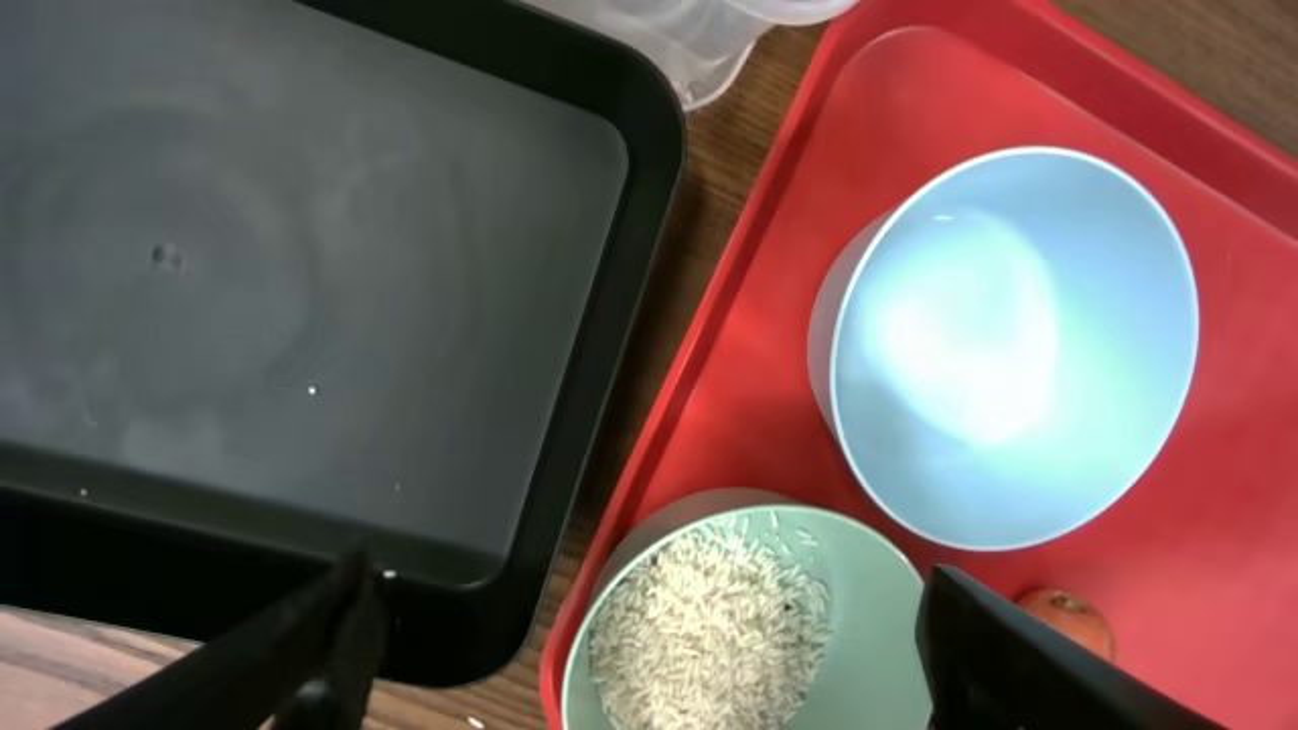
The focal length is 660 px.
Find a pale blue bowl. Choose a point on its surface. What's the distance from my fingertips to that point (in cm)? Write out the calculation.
Where the fingertips would meet: pixel (643, 600), depth ≈ 9.5 cm
Pale blue bowl: pixel (1006, 315), depth ≈ 24.0 cm
Forward = object depth - fingertip depth = 24.0 - 9.5 = 14.5 cm
Right of the fingertips ≈ 13.1 cm
Down from the fingertips ≈ -5.3 cm
Straight-line distance = √(forward² + right² + down²) = √(14.5² + 13.1² + (-5.3)²) = 20.2 cm
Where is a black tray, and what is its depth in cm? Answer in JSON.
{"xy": [335, 191], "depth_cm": 20.2}
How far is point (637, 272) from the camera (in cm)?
18.8
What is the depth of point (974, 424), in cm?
24.4
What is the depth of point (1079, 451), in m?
0.222
